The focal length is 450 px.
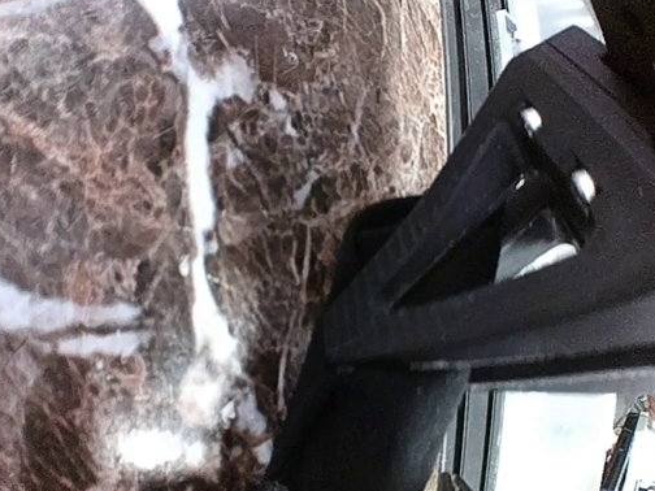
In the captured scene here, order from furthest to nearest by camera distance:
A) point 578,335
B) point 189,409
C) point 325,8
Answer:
point 325,8 > point 189,409 > point 578,335

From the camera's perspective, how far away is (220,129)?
88 mm

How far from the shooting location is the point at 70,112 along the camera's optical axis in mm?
65

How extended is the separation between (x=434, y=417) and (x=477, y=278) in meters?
0.030

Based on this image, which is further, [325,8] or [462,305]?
[325,8]

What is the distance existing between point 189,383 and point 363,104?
86mm

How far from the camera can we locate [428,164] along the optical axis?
146 mm

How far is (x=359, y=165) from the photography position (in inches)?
4.72

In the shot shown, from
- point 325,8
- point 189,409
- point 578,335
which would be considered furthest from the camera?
point 325,8

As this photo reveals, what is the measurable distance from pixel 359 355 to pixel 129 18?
8.1 centimetres

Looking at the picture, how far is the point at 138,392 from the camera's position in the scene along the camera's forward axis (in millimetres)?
73

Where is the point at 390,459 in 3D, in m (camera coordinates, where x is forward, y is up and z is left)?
(0.081, -0.042, -0.012)

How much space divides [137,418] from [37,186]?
0.145 feet

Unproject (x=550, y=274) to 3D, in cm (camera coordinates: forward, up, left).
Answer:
(6.5, -0.4, -3.6)

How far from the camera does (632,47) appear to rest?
0.213 ft

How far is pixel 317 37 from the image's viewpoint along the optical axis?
109 mm

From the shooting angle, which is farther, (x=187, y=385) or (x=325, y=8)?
(x=325, y=8)

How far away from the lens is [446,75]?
15.8 centimetres

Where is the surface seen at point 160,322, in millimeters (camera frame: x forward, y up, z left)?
(78, -14, 31)

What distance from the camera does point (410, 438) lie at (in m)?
0.081

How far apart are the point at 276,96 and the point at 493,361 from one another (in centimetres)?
7.3

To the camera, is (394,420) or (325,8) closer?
(394,420)
